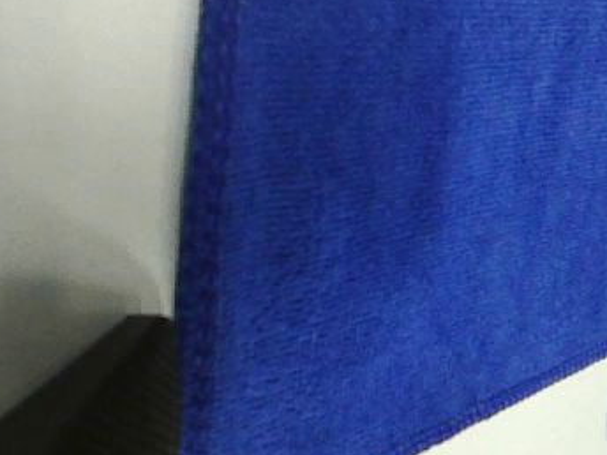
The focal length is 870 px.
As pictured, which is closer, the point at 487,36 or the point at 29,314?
the point at 29,314

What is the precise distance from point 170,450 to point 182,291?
22mm

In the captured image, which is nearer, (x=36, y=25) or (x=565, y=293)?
(x=36, y=25)

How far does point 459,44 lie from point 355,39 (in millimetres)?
23

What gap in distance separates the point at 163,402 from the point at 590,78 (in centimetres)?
10.3

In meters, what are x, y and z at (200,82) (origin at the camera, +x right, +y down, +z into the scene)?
(-0.013, -0.018, 0.111)

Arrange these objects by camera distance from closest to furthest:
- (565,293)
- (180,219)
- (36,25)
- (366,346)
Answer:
1. (36,25)
2. (180,219)
3. (366,346)
4. (565,293)

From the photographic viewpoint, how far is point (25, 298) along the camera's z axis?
4.21 inches

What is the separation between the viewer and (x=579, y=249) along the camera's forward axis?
0.614ft

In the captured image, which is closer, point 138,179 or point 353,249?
point 138,179

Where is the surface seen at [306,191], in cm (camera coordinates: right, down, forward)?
(0.0, -0.5, 12.7)

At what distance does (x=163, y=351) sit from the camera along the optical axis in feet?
0.385

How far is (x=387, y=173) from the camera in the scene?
13.6cm

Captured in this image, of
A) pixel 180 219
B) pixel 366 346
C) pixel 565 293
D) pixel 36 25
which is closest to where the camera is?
pixel 36 25

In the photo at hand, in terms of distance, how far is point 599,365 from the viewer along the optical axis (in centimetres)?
21.4

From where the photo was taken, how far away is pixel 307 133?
0.123 metres

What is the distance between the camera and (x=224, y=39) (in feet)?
0.361

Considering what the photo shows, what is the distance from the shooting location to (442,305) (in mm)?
158

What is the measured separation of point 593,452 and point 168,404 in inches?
5.58

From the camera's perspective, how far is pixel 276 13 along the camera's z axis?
0.369ft

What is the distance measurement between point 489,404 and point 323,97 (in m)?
0.088

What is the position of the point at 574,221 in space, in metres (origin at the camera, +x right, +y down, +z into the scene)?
(0.057, -0.001, 0.181)
